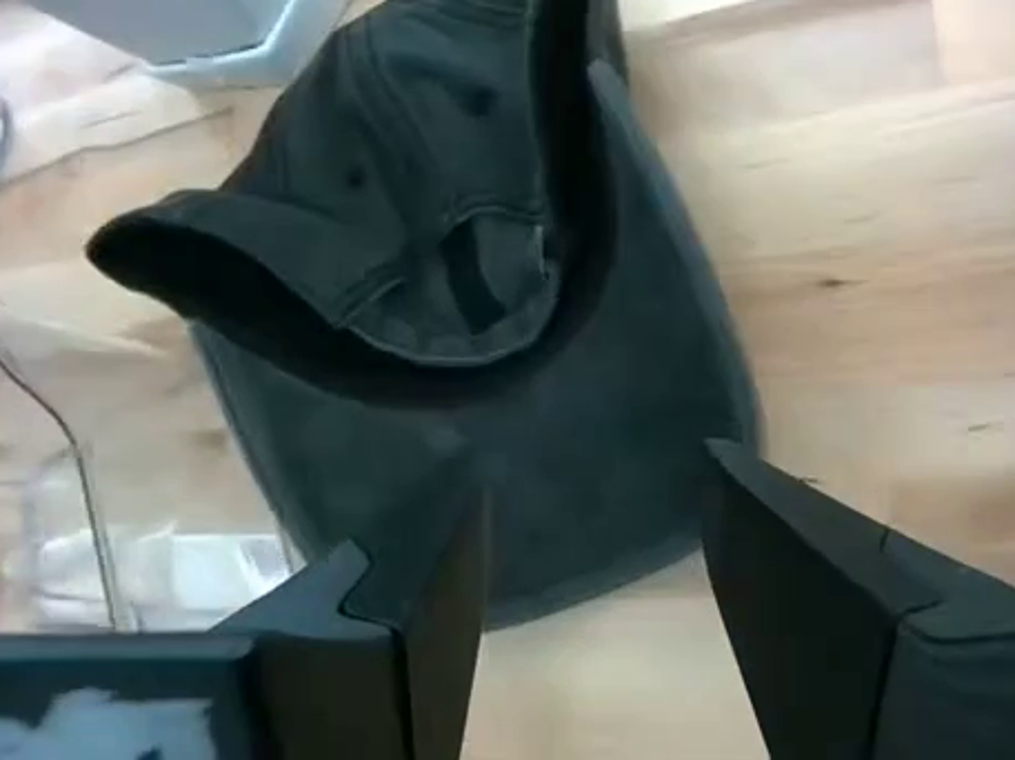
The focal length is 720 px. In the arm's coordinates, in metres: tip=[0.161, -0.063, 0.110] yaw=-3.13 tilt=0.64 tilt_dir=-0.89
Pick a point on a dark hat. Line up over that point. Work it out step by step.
Dark hat: at (436, 274)
Going straight down, the gripper lands at: (743, 462)
Error right in the picture ~ -0.097 m
Error up in the picture ~ 0.063 m
Picture right, in the arm's axes = (cos(yaw), sin(yaw)) = (cos(-3.13), sin(-3.13)) = (-1.000, -0.012)
Picture up, in the arm's axes = (-sin(yaw), cos(yaw)) = (0.012, -1.000)
Move = error right * picture right + error up * picture up = -0.097 * (-1.000, -0.012) + 0.063 * (0.012, -1.000) = (0.098, -0.062) m
Goal = tip + move = (0.161, -0.063) + (0.098, -0.062) = (0.259, -0.125) m
Length of the move = sqrt(0.098**2 + (-0.062)**2) = 0.116 m
Lined up before the move (within 0.02 m)? 0.116 >= 0.02, so no
